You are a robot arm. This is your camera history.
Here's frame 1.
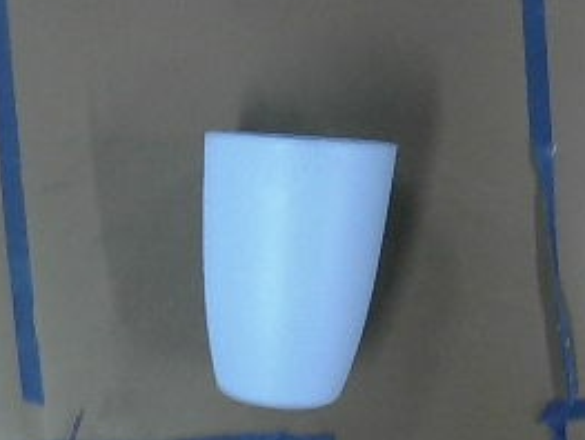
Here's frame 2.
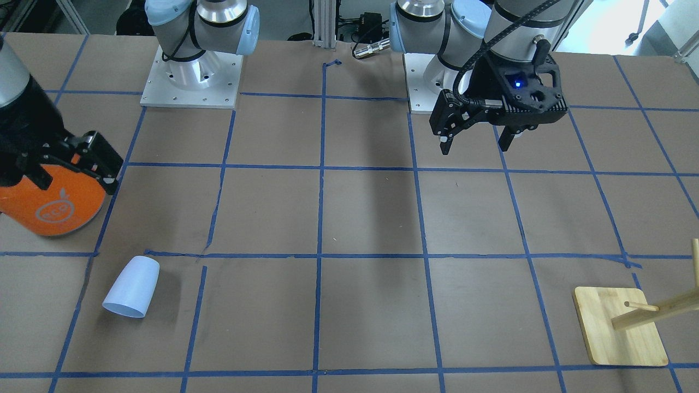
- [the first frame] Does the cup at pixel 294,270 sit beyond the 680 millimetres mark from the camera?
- No
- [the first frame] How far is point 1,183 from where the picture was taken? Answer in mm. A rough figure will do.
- Roughly 456 millimetres
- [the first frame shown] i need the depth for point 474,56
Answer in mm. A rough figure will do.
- Roughly 480 millimetres
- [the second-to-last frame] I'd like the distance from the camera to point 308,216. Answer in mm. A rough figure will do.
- Roughly 399 millimetres
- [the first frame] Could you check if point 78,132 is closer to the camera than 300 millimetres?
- No
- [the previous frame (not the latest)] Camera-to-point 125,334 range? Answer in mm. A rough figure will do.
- Roughly 462 millimetres
